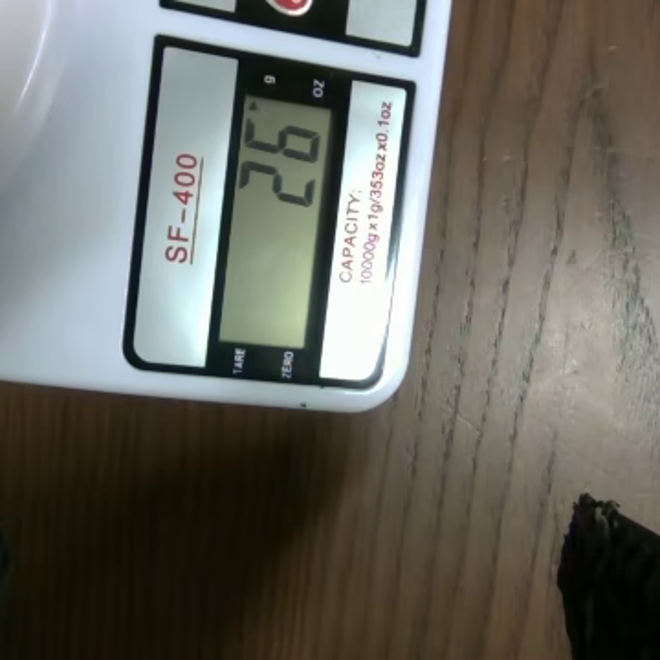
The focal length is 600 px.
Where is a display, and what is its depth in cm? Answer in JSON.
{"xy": [283, 127], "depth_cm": 12.7}
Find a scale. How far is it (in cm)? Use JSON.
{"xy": [182, 264], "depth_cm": 12.5}
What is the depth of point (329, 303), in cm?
13.1
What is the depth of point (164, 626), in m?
0.149
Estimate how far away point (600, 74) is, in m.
0.149
